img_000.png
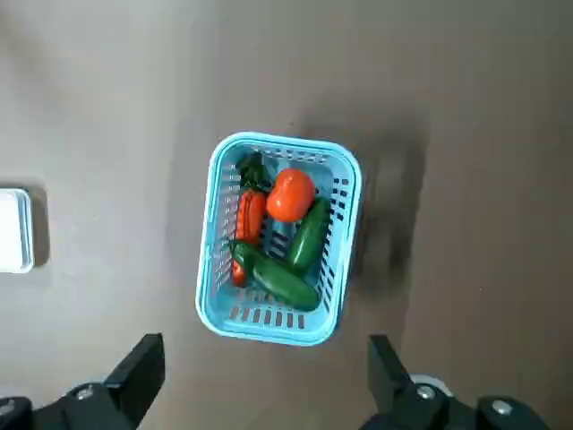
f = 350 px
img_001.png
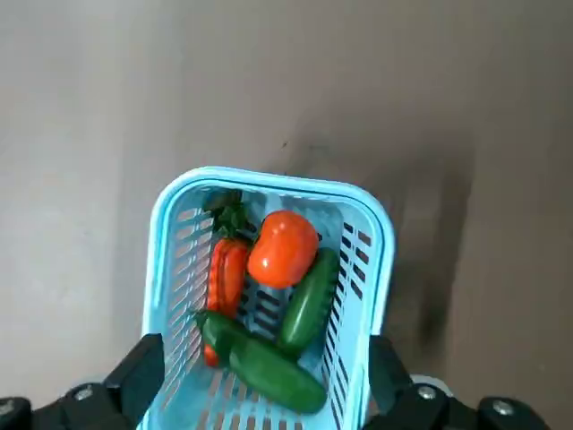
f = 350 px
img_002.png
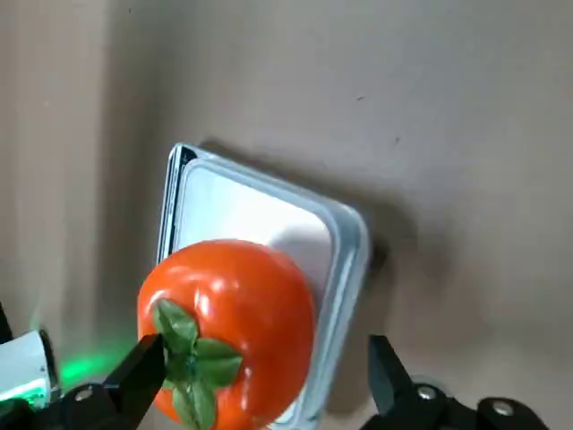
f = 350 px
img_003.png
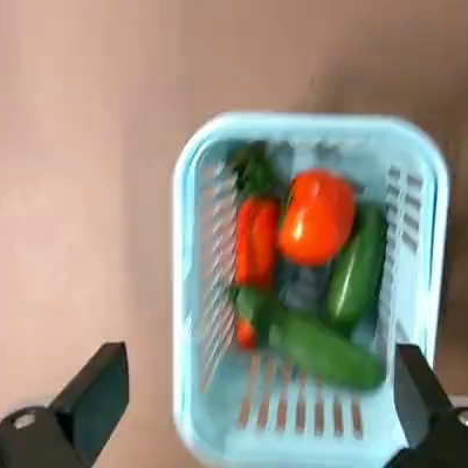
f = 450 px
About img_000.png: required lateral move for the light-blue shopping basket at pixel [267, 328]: Left.
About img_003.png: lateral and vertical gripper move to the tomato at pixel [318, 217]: Right by 1.3 inches, then up by 0.0 inches.
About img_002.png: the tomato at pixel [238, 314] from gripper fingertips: 1.0 inches.
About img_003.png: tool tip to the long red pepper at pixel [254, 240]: 11.6 inches.
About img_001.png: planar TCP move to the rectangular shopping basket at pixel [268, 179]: Left by 0.3 inches, then up by 2.7 inches.
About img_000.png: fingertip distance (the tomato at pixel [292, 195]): 15.0 inches.
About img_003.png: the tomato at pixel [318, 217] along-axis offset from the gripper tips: 9.9 inches.
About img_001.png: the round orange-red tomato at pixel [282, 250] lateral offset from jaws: Right by 0.1 inches.
